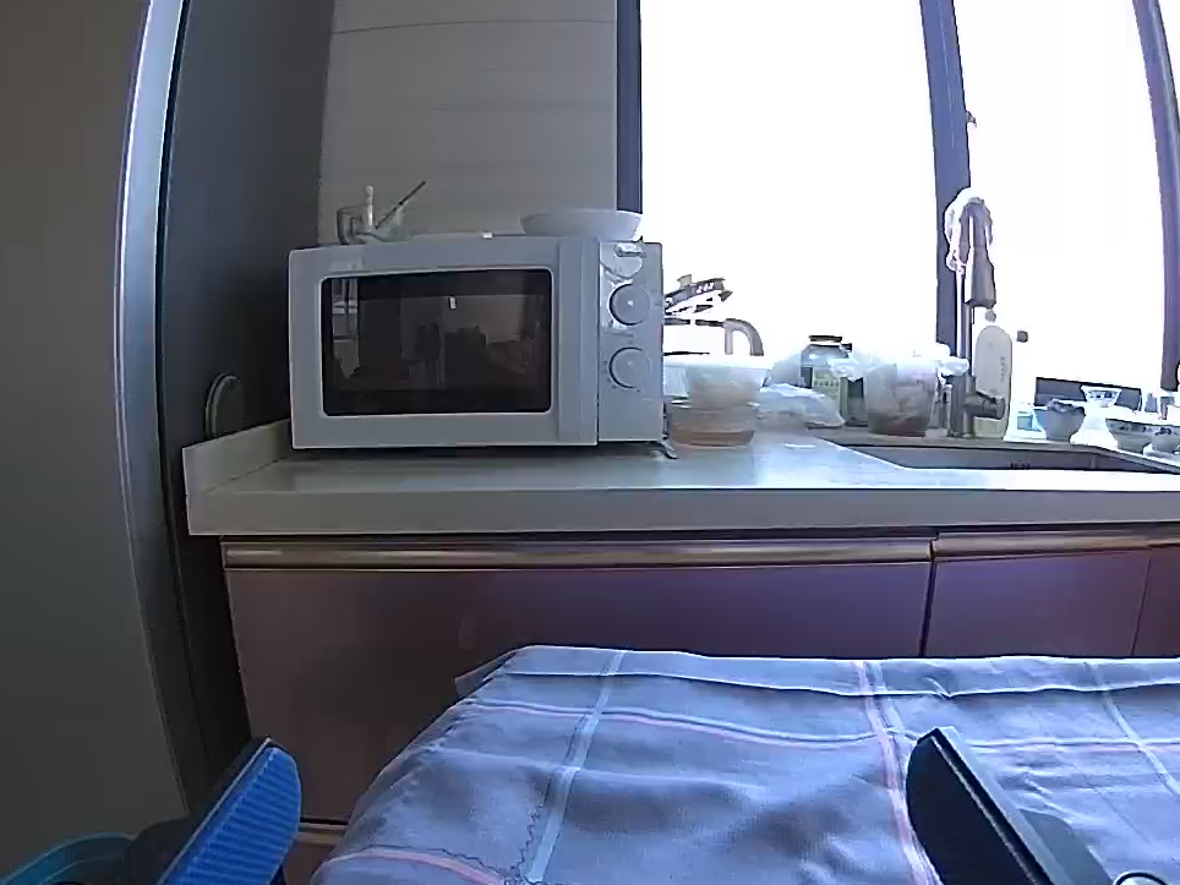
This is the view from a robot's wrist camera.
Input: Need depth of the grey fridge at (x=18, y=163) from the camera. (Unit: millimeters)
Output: Approx. 474 millimeters.
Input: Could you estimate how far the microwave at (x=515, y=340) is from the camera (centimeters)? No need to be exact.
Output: Approx. 84 centimeters.
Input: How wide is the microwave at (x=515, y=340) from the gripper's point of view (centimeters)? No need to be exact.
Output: Approx. 24 centimeters.
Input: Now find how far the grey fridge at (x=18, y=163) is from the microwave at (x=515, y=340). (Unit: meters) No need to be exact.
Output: Approx. 0.58 meters.
